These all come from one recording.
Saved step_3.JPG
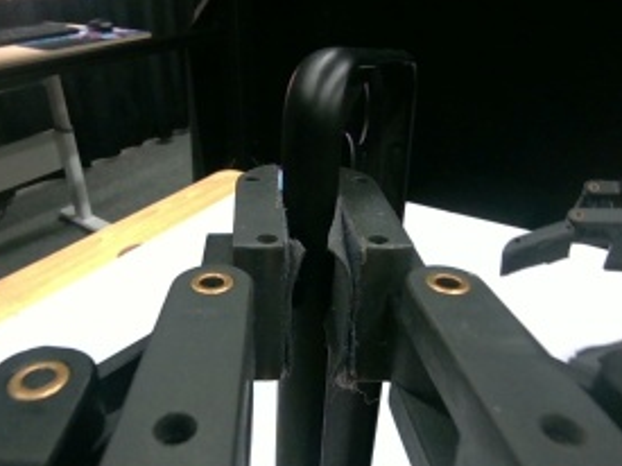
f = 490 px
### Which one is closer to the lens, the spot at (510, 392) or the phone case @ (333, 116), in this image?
spot at (510, 392)

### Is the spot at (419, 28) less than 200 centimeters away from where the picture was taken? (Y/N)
Y

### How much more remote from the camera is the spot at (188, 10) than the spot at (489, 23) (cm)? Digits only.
141.1

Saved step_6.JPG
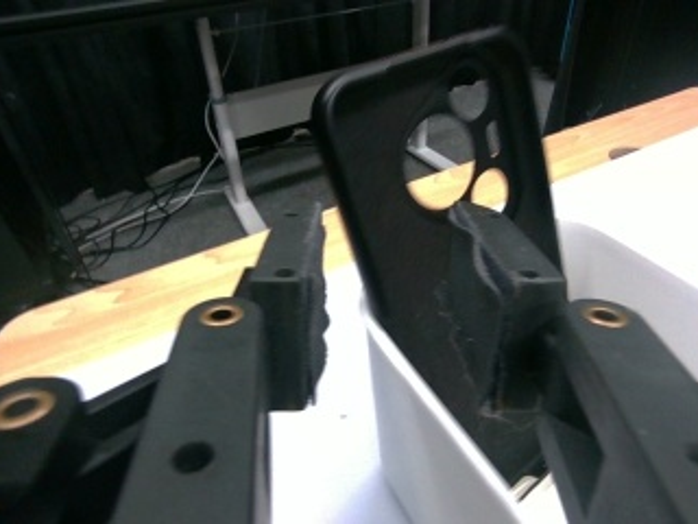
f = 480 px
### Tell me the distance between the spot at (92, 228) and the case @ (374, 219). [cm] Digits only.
177.4

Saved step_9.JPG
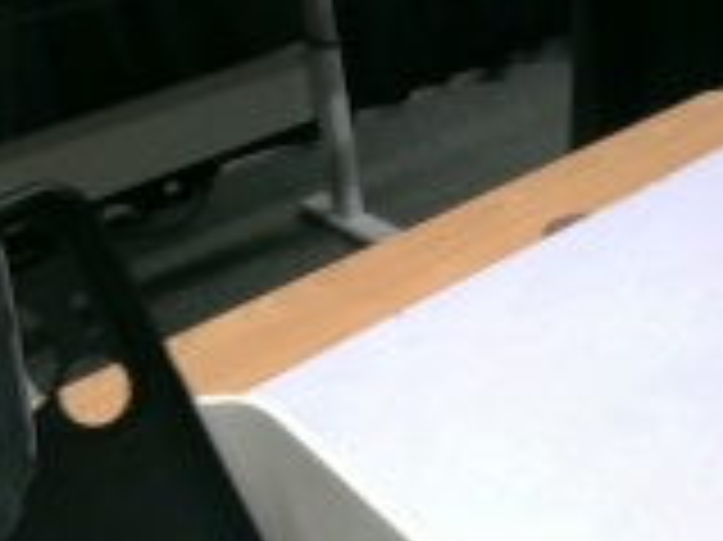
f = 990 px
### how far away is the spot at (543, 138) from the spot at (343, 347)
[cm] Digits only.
190.9

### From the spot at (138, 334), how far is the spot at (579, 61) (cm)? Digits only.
143.9

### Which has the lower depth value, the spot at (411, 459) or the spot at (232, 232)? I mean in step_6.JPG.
spot at (411, 459)

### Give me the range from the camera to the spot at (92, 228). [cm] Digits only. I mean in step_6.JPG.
166.1

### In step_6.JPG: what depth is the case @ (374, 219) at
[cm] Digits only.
13.8

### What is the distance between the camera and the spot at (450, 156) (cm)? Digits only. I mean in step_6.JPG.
185.1

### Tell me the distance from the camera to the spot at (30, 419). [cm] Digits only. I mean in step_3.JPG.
5.1

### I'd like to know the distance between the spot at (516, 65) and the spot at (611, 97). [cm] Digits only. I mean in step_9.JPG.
118.5

